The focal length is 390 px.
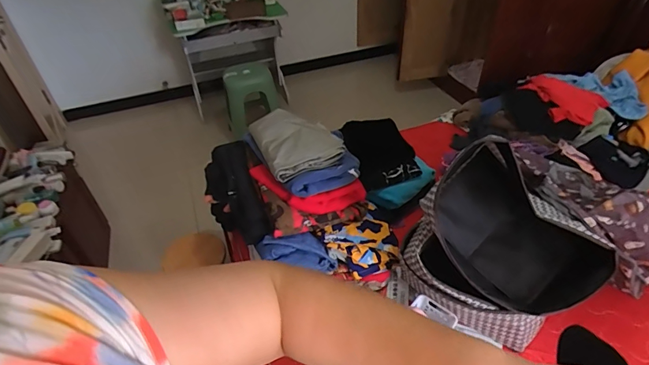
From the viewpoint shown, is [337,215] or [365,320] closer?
[365,320]

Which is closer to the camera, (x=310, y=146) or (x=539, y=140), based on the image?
(x=310, y=146)

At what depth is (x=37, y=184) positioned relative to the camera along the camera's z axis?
1.58 meters

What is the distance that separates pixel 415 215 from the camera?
4.650 feet

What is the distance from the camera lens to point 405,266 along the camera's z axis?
3.804 ft

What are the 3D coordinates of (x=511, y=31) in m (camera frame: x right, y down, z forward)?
(0.902, -0.727, 1.900)

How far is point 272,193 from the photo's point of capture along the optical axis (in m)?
1.26

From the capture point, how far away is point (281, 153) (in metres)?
1.24

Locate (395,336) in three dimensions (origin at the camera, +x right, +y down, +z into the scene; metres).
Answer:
(0.062, 0.135, 0.344)

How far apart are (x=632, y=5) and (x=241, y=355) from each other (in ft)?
7.61

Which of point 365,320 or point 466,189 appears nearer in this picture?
point 365,320

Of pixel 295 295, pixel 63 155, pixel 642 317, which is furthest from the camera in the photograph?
pixel 63 155

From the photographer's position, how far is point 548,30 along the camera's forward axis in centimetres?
189.2

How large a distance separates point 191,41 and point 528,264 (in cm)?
218.3

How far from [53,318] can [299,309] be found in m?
0.21

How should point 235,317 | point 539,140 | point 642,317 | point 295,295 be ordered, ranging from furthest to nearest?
point 539,140
point 642,317
point 295,295
point 235,317

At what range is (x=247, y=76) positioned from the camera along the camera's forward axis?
7.615 ft

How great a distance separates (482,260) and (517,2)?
1316 millimetres

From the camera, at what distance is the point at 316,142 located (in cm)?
128.1

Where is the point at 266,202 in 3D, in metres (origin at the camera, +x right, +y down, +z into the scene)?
(-0.184, 0.063, 1.251)

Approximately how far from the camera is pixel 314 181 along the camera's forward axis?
1.22 m

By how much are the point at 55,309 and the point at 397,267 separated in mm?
1163

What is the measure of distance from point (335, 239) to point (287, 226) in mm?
152
